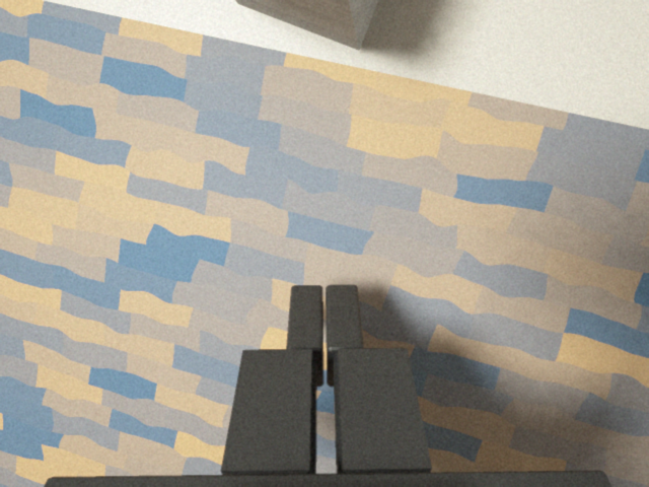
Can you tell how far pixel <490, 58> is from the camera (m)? It's 0.115 meters away.
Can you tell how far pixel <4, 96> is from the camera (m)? It's 0.137 meters away.
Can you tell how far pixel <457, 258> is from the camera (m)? It's 0.124 meters away.
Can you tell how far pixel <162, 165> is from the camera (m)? It's 0.133 meters away.
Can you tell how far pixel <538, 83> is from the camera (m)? It's 0.115 meters away.
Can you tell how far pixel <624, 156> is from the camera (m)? It's 0.113 meters away.
